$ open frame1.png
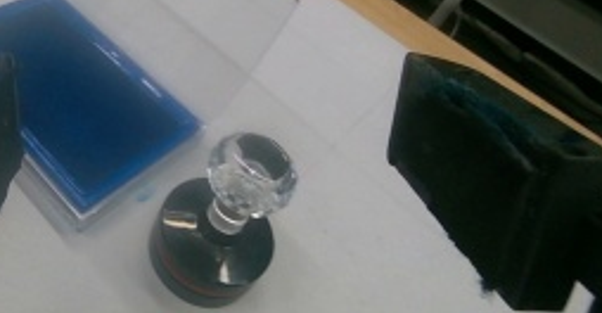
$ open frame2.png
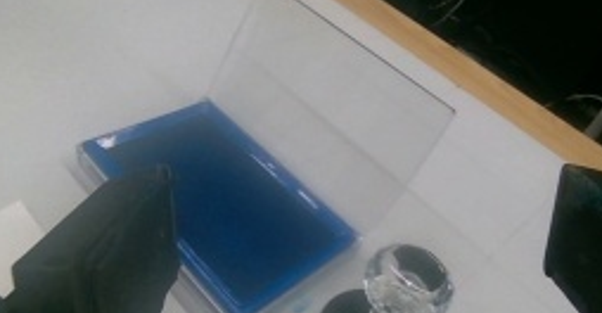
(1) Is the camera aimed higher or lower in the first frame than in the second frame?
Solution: Lower
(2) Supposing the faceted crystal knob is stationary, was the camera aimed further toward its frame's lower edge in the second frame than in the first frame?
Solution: No
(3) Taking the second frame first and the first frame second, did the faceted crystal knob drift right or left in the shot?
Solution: Left
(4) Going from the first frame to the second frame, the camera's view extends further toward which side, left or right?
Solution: Left
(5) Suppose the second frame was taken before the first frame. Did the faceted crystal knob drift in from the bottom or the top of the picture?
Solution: The bottom
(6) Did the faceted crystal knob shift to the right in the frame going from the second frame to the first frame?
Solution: No
